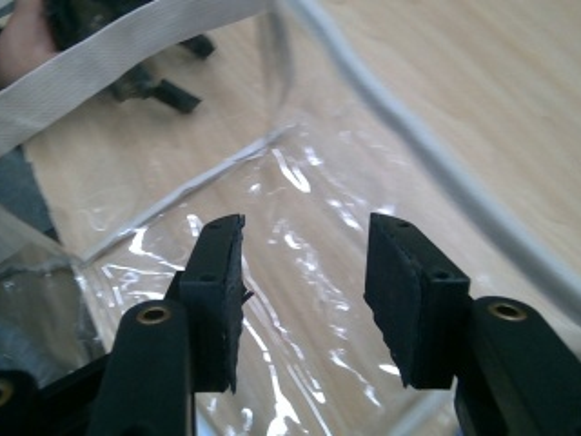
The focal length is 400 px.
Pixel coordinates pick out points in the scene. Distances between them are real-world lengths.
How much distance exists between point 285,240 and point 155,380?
0.266 meters

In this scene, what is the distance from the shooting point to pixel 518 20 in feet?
1.310

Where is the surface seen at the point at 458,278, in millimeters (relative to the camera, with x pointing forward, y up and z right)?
(72, -11, 30)

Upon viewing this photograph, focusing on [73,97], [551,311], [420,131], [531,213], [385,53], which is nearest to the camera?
[73,97]

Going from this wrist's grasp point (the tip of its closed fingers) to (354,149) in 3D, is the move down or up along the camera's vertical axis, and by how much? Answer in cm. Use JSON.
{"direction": "up", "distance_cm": 6.6}

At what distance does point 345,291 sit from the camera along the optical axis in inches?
11.88

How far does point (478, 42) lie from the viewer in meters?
0.390

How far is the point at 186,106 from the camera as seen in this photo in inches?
13.91

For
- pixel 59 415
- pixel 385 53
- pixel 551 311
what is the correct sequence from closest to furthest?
pixel 59 415 < pixel 551 311 < pixel 385 53

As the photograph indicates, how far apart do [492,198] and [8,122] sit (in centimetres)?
33.4

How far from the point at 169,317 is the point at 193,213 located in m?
0.271

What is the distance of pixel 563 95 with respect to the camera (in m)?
0.364

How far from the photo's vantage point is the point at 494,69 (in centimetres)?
37.7

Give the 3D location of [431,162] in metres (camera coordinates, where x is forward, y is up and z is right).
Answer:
(0.342, 0.047, 0.120)

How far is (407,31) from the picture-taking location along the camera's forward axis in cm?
39.9

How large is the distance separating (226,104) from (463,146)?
21.8 centimetres

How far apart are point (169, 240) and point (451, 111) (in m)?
0.272

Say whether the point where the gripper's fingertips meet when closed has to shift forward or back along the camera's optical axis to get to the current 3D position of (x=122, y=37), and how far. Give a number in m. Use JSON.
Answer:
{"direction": "forward", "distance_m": 0.092}

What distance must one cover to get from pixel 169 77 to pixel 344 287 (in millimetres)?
266

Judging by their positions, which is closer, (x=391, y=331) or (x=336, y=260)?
(x=391, y=331)

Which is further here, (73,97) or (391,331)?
(73,97)

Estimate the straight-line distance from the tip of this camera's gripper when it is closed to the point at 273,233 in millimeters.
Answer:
209

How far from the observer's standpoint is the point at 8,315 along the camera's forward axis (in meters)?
0.317

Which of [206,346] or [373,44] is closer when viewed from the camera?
[206,346]

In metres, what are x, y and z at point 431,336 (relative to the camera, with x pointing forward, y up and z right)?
(0.074, -0.022, 0.026)

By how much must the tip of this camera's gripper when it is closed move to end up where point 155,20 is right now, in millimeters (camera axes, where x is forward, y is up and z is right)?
(95, 112, -76)

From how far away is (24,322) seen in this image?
1.020ft
